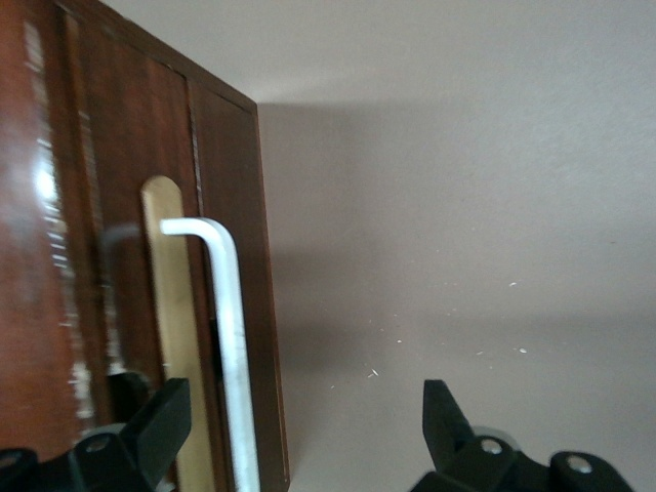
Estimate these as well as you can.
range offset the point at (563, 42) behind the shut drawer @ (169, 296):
0.09 m
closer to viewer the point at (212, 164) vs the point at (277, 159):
the point at (212, 164)
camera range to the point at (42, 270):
0.14 m
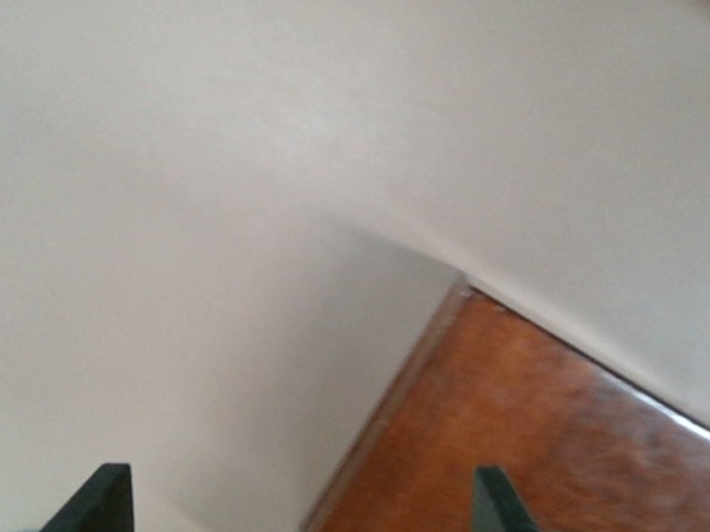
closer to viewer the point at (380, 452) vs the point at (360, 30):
the point at (380, 452)
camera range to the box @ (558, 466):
0.39 m
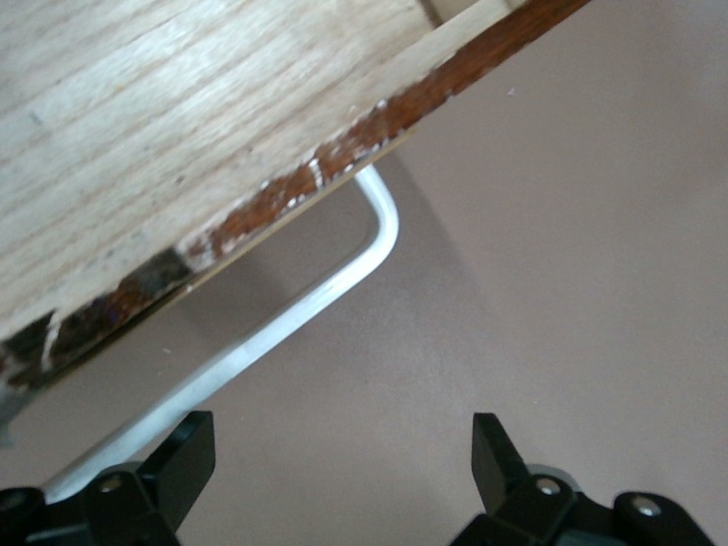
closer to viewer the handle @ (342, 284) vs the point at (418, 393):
the handle @ (342, 284)
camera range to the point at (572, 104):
0.34 m
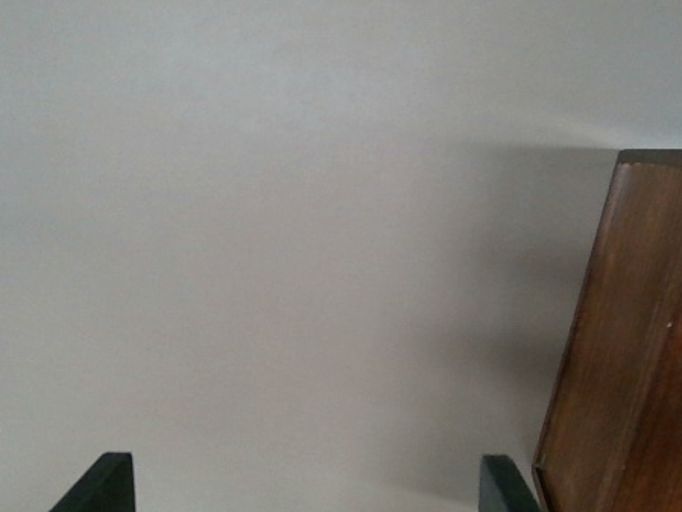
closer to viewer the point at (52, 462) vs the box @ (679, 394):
the box @ (679, 394)
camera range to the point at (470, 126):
0.58 m
